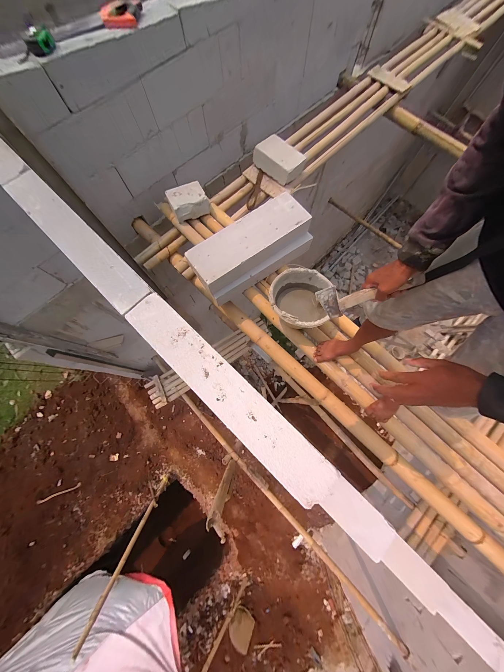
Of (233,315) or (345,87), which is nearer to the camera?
(233,315)

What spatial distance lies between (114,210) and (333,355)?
1.454 m

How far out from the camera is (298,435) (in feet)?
1.471

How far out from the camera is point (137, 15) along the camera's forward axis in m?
0.782

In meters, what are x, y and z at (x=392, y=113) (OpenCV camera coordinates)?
(1.080, -1.711, 1.631)

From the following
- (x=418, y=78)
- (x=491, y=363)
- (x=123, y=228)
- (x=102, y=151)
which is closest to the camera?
(x=491, y=363)

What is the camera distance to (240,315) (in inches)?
47.53

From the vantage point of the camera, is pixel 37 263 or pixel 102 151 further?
pixel 37 263

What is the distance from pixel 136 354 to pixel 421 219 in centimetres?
249.4

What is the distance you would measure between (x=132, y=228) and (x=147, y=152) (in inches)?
17.39

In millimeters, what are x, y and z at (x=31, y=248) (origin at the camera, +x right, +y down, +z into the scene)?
(-1077, -428, 1035)

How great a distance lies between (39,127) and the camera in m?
0.786

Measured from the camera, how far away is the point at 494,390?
0.327 metres

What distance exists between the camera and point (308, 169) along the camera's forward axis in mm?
1424

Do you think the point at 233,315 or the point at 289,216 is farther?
the point at 233,315

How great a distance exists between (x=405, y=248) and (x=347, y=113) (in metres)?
1.865

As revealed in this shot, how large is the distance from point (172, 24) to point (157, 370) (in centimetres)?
262.3

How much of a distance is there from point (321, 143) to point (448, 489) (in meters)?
2.106

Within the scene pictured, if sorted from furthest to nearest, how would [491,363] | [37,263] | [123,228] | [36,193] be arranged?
[123,228] > [37,263] > [36,193] > [491,363]

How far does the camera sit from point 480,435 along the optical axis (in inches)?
36.83

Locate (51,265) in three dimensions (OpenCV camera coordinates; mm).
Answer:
(-1104, -387, 1167)

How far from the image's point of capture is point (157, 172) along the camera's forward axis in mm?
1237

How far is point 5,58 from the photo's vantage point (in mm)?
699
